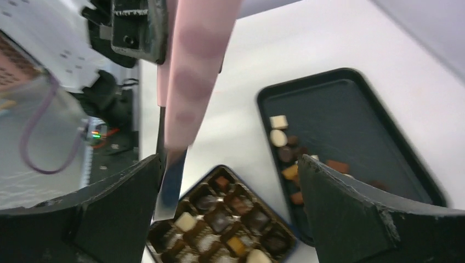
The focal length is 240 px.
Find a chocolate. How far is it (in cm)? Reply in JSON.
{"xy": [205, 203], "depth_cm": 42.0}
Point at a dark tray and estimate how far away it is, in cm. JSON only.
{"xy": [339, 121], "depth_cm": 48.7}
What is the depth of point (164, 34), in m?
0.103
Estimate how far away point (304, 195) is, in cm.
13.7
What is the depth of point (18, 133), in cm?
64.4
